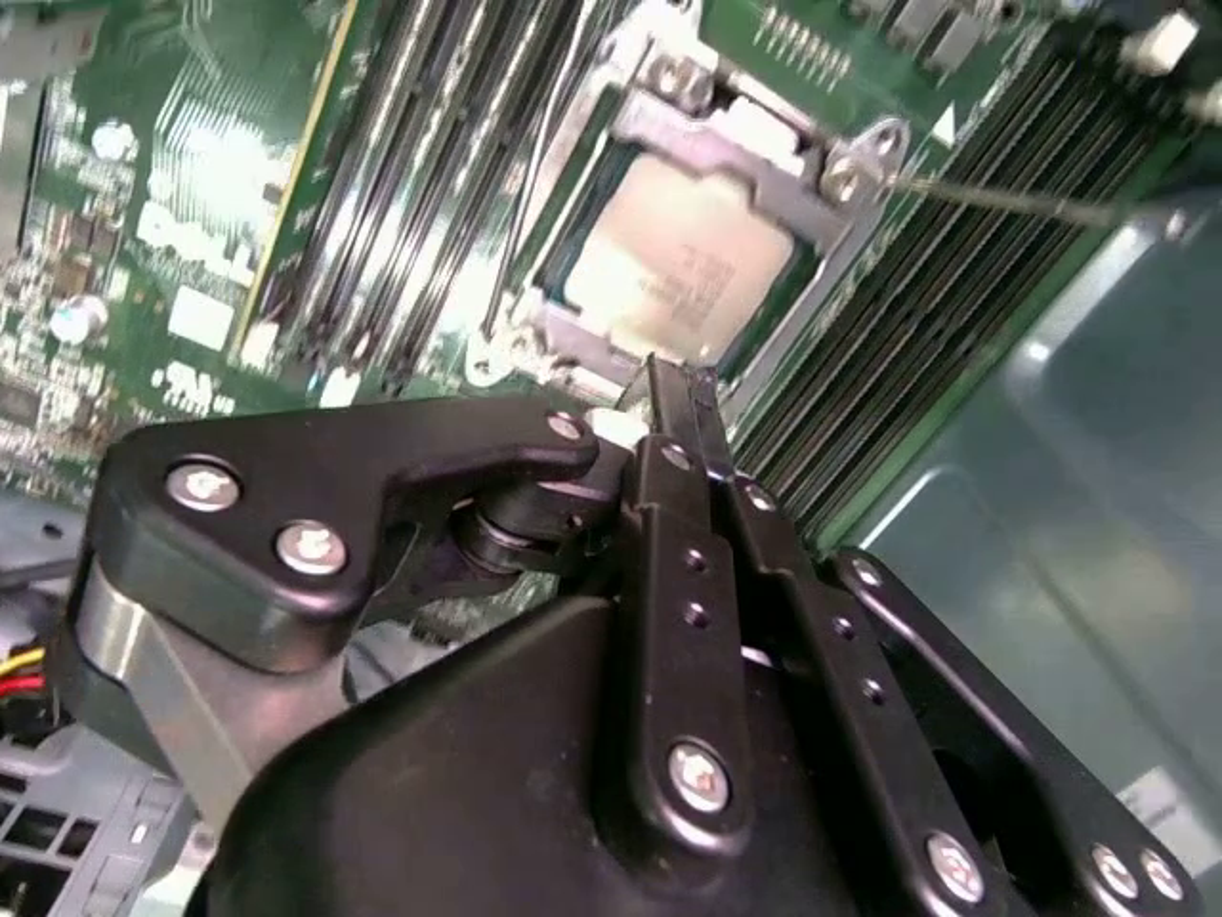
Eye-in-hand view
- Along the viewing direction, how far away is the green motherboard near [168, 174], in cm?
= 16.6
